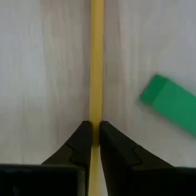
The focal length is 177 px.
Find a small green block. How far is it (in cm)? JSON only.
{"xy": [185, 110], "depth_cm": 10.0}
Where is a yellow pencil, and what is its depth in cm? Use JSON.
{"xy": [96, 60], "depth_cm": 10.1}
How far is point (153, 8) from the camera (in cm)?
10.0
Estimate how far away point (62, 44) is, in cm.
10.5
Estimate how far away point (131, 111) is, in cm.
10.6
